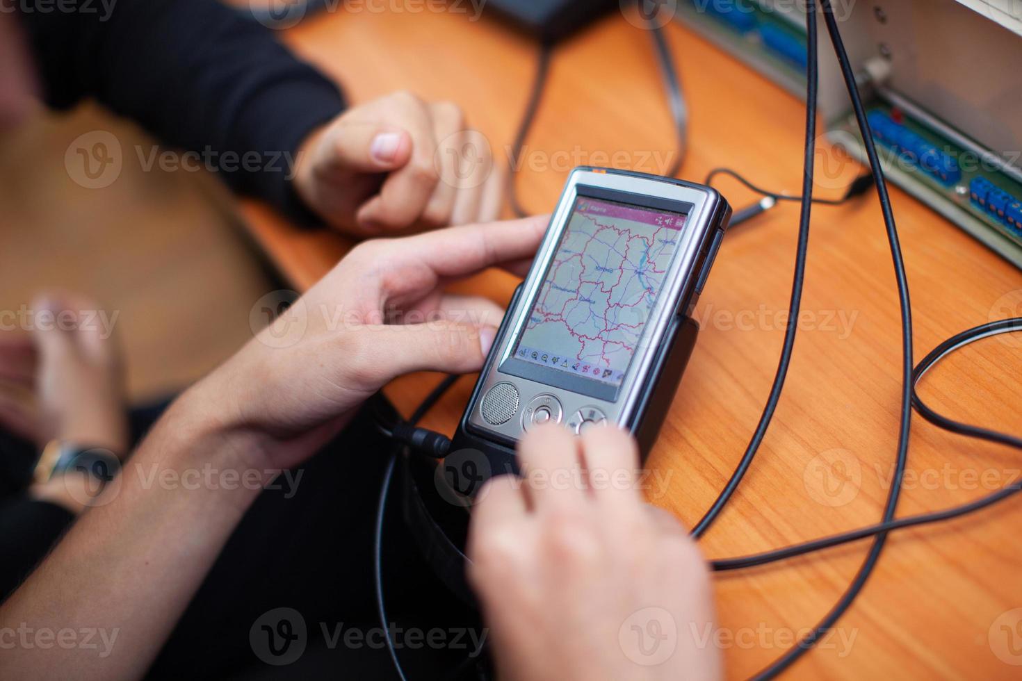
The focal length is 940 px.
the handheld pda device length (metres):
0.133
the handheld pda device - width (metres):
0.069
proximity winner the handheld pda device vs the wristwatch:
handheld pda device
